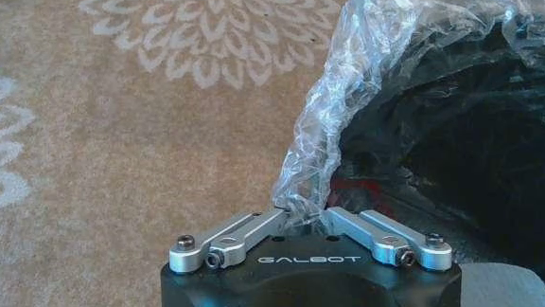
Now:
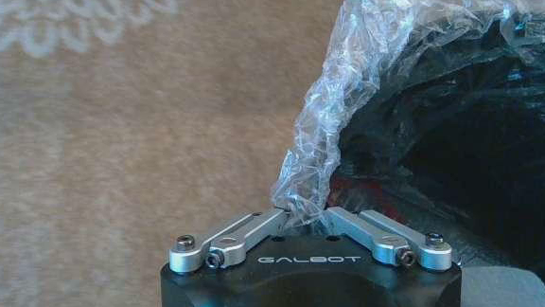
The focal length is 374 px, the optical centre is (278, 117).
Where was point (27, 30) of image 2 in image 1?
[197, 64]
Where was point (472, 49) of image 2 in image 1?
moved
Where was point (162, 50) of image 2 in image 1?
[301, 97]
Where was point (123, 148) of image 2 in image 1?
[266, 178]
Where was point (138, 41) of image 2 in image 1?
[282, 85]
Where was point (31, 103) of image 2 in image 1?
[197, 126]
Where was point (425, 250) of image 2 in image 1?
moved
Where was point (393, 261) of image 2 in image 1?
moved
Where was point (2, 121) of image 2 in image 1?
[174, 138]
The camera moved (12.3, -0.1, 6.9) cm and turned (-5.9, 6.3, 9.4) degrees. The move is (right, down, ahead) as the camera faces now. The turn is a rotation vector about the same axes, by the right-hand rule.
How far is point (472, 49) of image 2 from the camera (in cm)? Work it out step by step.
Match in image 1: it moved, so can't triangulate
Depth by eye ~ 19.2 cm
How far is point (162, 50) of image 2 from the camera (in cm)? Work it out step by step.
Match in image 1: (301, 97)
Lens distortion: small
Corrected for the turn = (301, 97) rotated by (5.9, -6.3, -9.4) degrees = (253, 58)
Disparity in x = 253 - 162 = 91 px
Pixels from centre = 253 - 278 = -25 px
Depth = (focal length * move right - pixels from centre * move ahead) / disparity = (374 * 12.3 - (-25) * 6.9) / 91 = (4600.2 - (-172.5)) / 91 = 4772.7 / 91 = 52.4 cm
